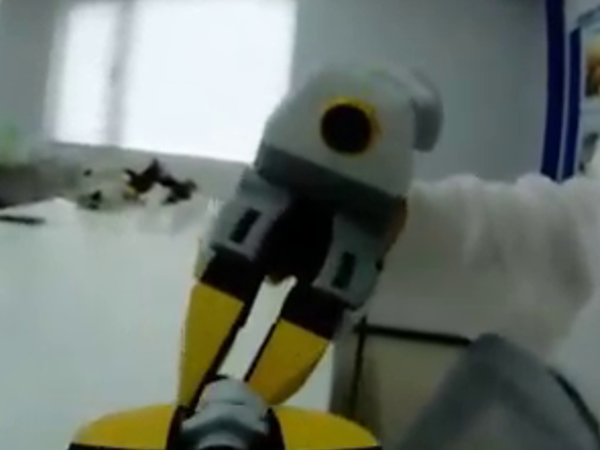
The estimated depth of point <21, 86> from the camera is 7.6 feet.
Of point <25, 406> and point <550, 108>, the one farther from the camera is point <550, 108>.
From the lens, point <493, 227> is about 1.0 feet away.
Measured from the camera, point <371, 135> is 0.6 feet away.
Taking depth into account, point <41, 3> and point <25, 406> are 9.3 feet apart.
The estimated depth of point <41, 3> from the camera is 7.2 feet.
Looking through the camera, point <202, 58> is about 7.4 feet away.
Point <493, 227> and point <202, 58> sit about 7.4 feet from each other.
